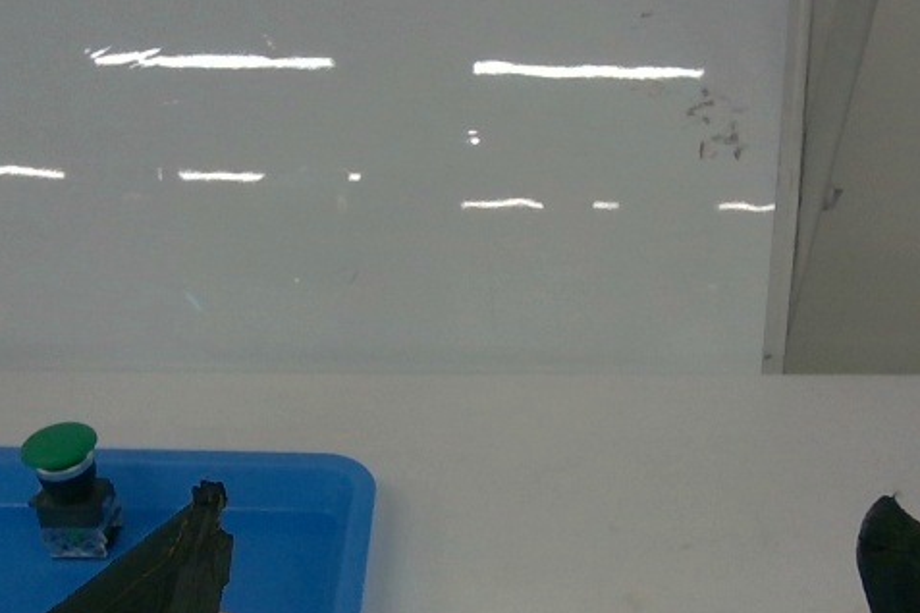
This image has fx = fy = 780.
For the fingers to line up with the green button, the hand should shift 23.3 cm to the left.
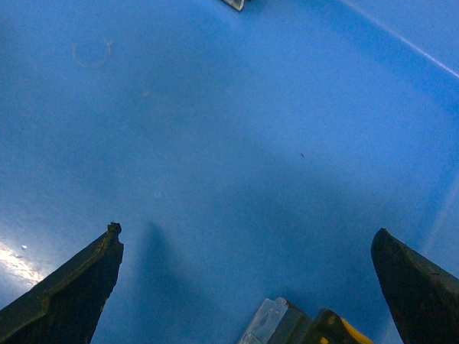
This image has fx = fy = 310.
For the fingers to line up with the yellow button at column 358, row 336, the hand should shift 3.5 cm to the right.
